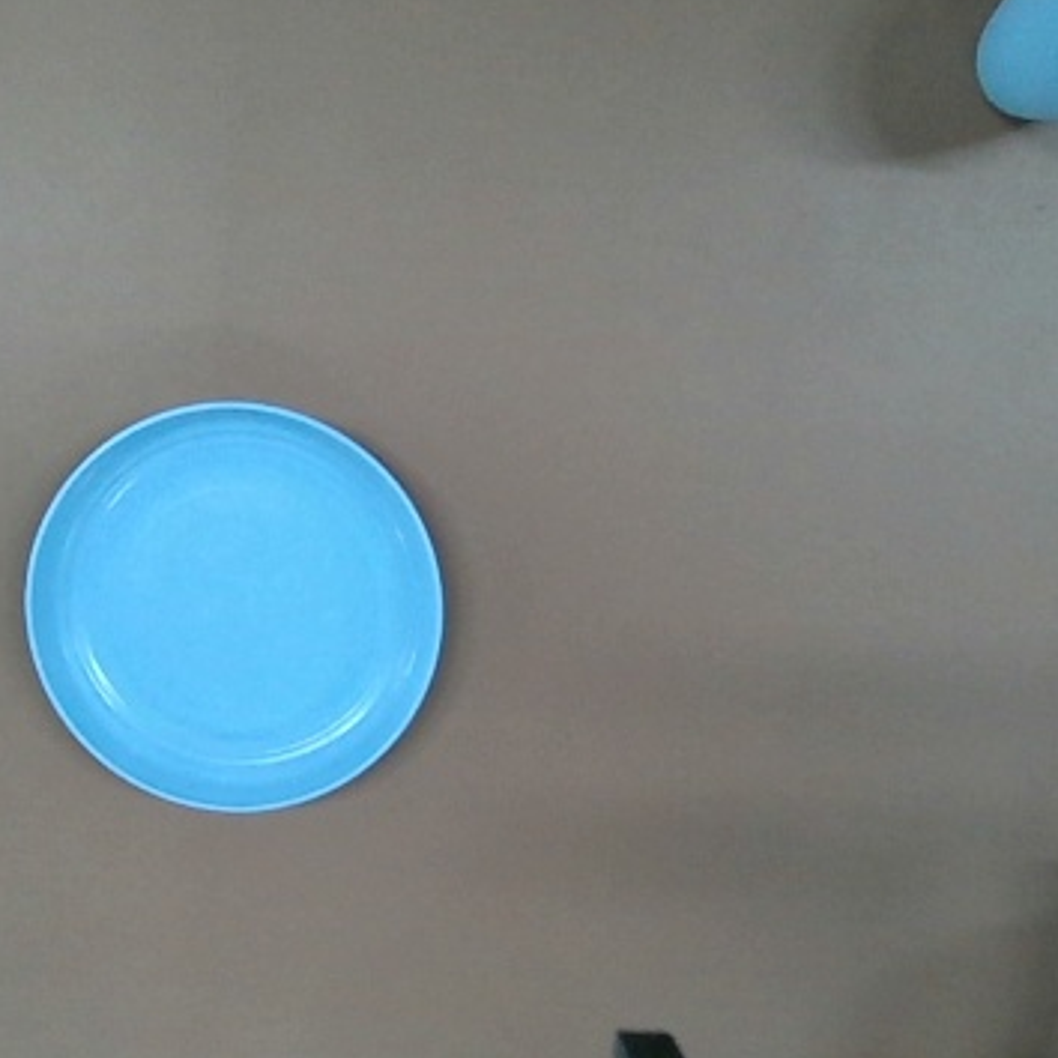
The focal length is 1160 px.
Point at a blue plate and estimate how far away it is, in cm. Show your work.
Position in the image: (234, 608)
Edges: (25, 606), (443, 606)
Apparent size = 443 - 25 = 418 px
Actual size: about 20.1 cm
Depth = focal length * actual size / apparent size = 1160 * 20.1 / 418 = 55.8 cm
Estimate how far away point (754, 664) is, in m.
0.570
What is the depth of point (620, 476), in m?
0.552
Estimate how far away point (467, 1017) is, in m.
0.613
